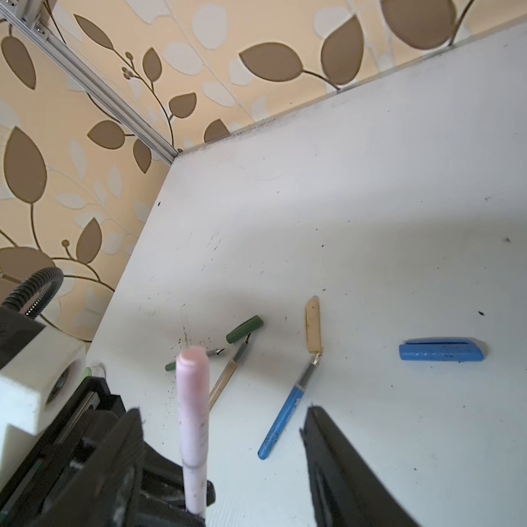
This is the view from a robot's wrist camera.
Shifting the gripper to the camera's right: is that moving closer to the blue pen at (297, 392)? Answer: Yes.
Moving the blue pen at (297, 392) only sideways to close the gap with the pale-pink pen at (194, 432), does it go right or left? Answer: Left.
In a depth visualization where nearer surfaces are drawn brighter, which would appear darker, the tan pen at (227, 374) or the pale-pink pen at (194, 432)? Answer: The tan pen.
